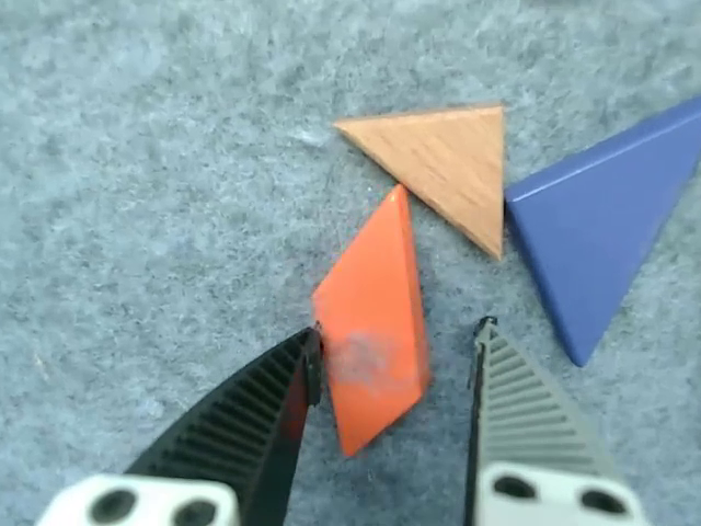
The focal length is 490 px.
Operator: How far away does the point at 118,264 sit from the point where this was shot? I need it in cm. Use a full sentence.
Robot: The point at 118,264 has a depth from the camera of 11.9 centimetres.
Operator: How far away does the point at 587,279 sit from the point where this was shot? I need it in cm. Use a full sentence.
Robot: The point at 587,279 has a depth from the camera of 10.9 centimetres.
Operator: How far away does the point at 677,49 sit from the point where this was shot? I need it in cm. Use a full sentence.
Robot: The point at 677,49 has a depth from the camera of 10.1 centimetres.
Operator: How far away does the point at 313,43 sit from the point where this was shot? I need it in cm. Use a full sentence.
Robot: The point at 313,43 has a depth from the camera of 10.3 centimetres.
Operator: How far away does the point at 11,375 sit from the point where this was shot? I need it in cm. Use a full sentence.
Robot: The point at 11,375 has a depth from the camera of 13.3 centimetres.
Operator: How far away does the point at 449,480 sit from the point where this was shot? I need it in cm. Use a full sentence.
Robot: The point at 449,480 has a depth from the camera of 13.9 centimetres.
